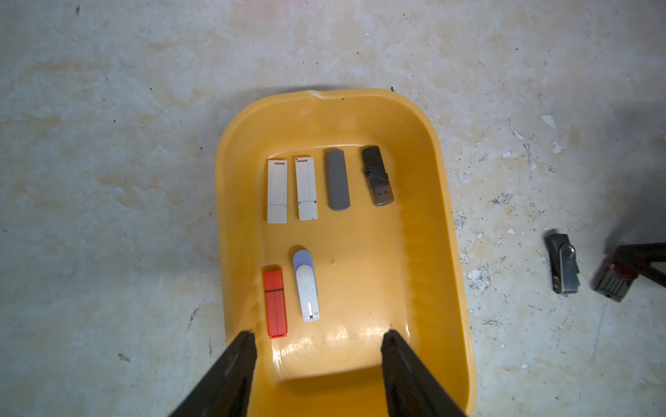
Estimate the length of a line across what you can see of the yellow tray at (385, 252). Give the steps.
True size ≈ 16.6 cm
Edge pixels: (221, 264), (457, 248)
Size in pixels = √((457 - 221)² + (264 - 248)²) = 237 px
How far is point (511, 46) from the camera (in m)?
0.264
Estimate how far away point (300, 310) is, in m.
0.217
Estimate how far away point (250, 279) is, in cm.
19.5
